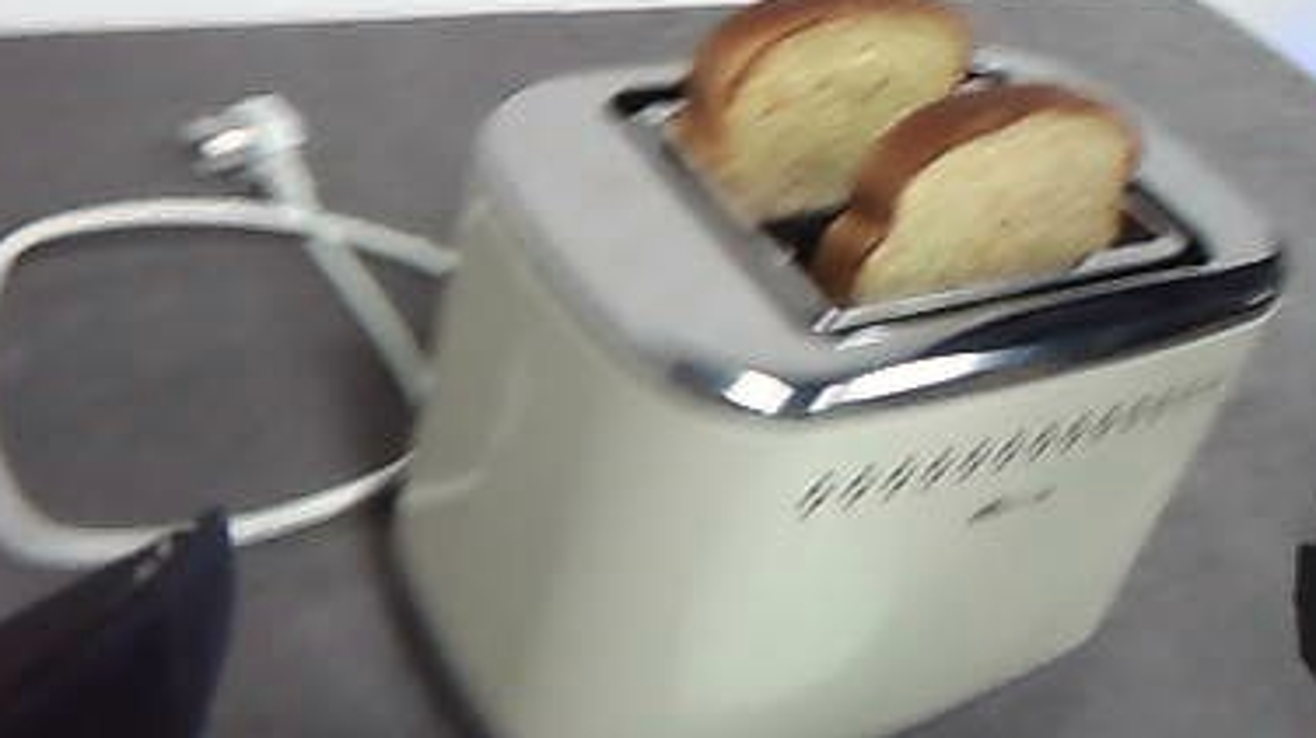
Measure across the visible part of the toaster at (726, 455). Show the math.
True size ≈ 24.3 cm
Edges: (423, 411), (1157, 519)
Apparent size = √((1157 − 423)² + (519 − 411)²) = 742 px
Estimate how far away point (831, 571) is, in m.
0.431
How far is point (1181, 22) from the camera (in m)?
1.167
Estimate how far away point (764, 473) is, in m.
0.394
